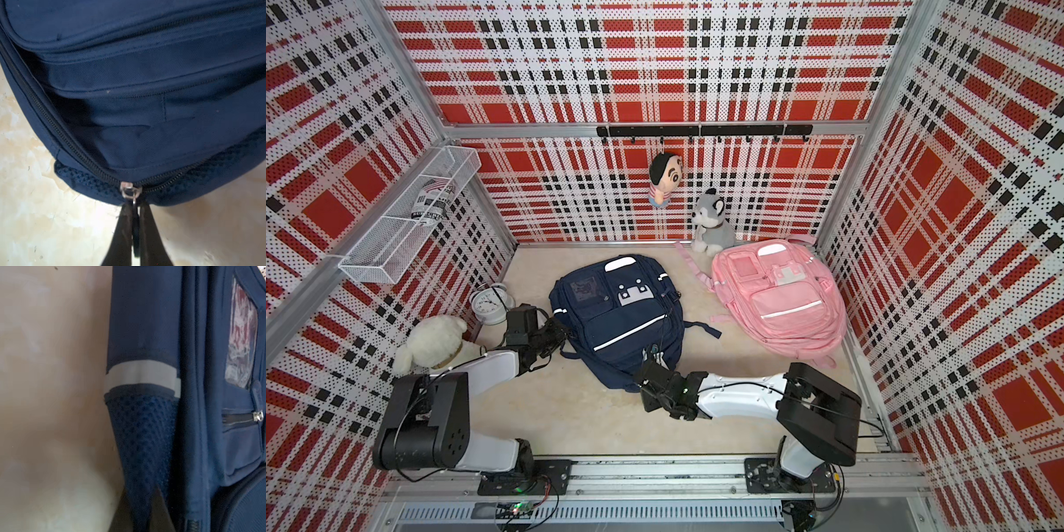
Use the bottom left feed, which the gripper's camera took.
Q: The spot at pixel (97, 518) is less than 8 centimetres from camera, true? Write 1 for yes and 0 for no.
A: 0
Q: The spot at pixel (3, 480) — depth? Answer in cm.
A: It's roughly 10.0 centimetres from the lens.
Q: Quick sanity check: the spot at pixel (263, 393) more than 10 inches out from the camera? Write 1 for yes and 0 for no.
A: 0
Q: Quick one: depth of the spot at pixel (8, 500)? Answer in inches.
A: Close to 4.0 inches.
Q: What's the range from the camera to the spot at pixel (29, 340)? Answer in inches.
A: It's about 4.4 inches away.
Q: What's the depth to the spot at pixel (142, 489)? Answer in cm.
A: It's 7.5 centimetres away.
